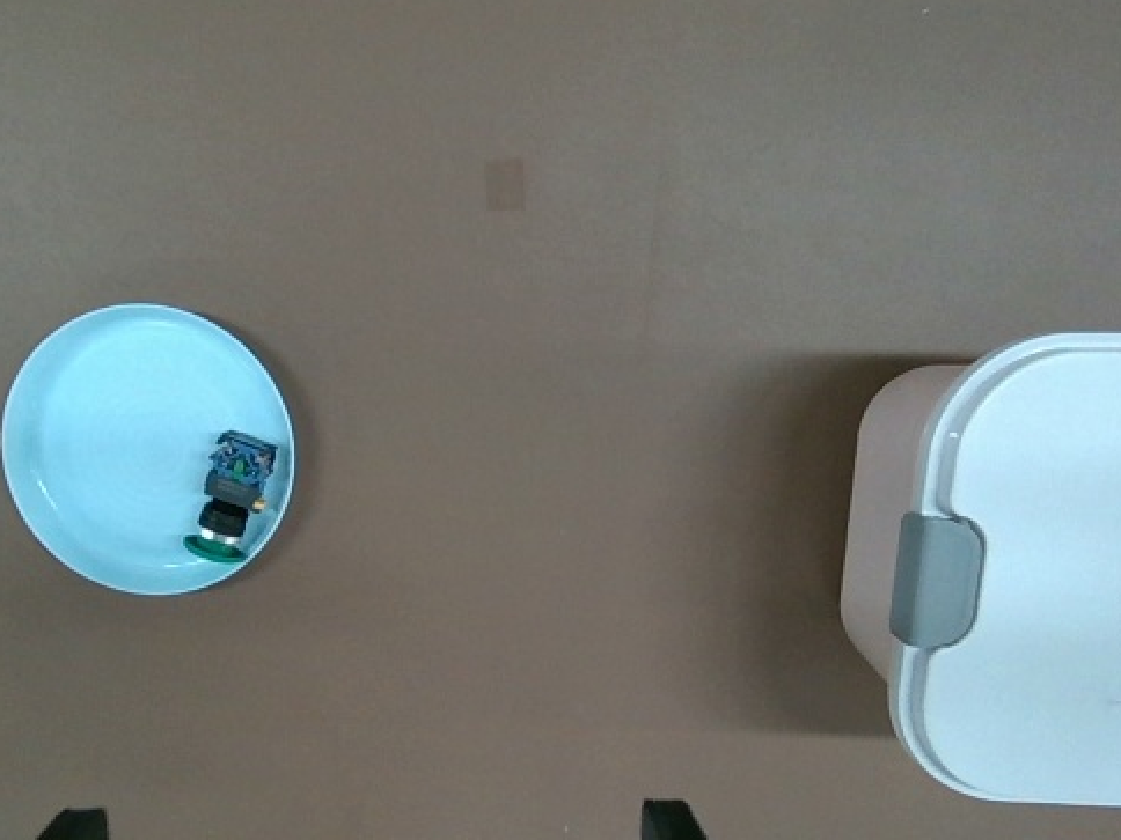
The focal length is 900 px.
**Please work out how wide the light blue plate at pixel <123, 399> is. Measure in inches. Tell me briefly.**
Somewhere near 7.1 inches.

**what depth is the light blue plate at pixel <123, 399> at
Measure in inches. Answer in a sentence.**
The camera is 22.5 inches from the light blue plate at pixel <123, 399>.

